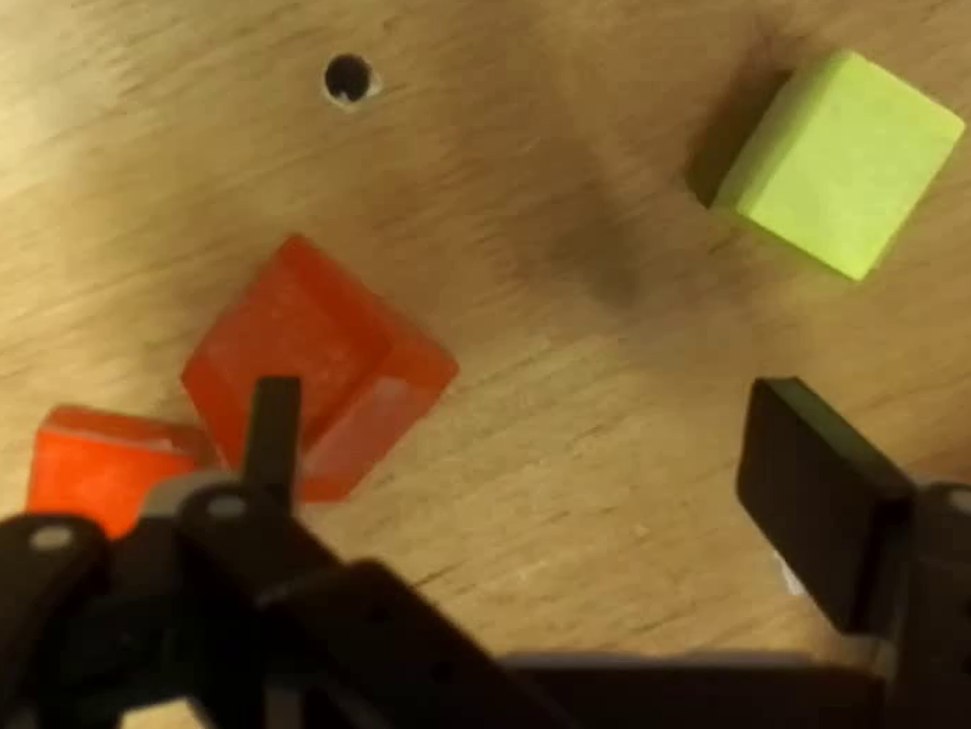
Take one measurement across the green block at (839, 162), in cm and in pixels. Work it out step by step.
True size ≈ 3.4 cm
Endpoints: (788, 242), (894, 76)
Apparent size = sqrt((894 - 788)^2 + (242 - 76)^2) = 197 px
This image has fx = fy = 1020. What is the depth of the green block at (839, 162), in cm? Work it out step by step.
Depth = focal length * true size / apparent size = 1020 * 3.4 / 197 = 17.6 cm
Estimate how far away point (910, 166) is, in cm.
18.5
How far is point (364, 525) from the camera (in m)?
0.227
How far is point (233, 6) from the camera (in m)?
0.200
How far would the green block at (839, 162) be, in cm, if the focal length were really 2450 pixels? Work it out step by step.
Depth = focal length * true size / apparent size = 2450 * 3.4 / 197 = 42.3 cm
